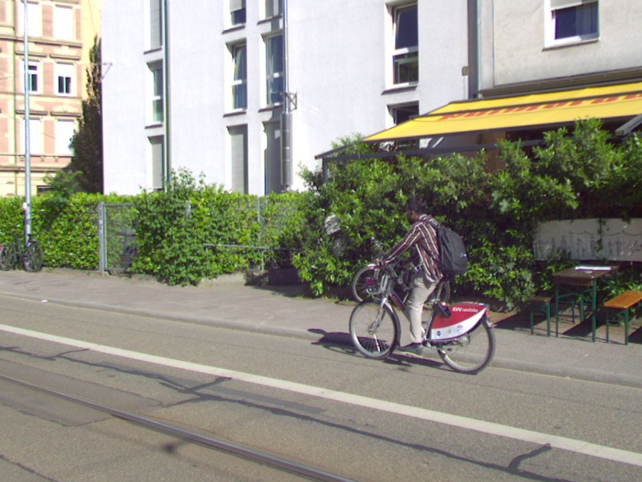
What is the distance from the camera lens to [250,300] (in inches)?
463

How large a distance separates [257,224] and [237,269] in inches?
45.0

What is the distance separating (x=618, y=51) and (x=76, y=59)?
3644 cm

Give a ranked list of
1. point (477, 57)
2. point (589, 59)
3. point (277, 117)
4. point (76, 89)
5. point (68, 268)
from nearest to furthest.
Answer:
1. point (589, 59)
2. point (477, 57)
3. point (68, 268)
4. point (277, 117)
5. point (76, 89)

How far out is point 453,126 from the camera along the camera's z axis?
11745 millimetres

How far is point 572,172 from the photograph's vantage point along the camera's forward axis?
948 centimetres

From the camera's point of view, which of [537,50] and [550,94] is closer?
[550,94]

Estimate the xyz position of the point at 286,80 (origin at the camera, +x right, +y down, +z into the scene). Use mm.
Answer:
(-1123, -5147, 22243)

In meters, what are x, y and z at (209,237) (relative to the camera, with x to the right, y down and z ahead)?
(-2.45, -0.07, 14.87)

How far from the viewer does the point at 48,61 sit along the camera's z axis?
41.8 meters

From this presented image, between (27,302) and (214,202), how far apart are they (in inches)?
180

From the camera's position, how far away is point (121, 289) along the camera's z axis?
13946 mm

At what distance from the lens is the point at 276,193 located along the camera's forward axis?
20.7 metres

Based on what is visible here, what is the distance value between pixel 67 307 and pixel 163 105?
1351cm

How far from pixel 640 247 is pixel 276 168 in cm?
1344

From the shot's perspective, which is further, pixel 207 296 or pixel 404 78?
pixel 404 78

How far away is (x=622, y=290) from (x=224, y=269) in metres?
9.08

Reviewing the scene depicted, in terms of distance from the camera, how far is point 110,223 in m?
17.0

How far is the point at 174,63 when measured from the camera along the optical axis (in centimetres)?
2354

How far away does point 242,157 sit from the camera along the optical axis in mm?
21858

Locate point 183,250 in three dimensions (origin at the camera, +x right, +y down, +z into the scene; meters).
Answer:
(-2.92, 0.18, 14.47)

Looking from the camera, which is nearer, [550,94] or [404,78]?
[550,94]

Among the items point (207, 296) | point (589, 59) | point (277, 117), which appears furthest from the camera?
point (277, 117)
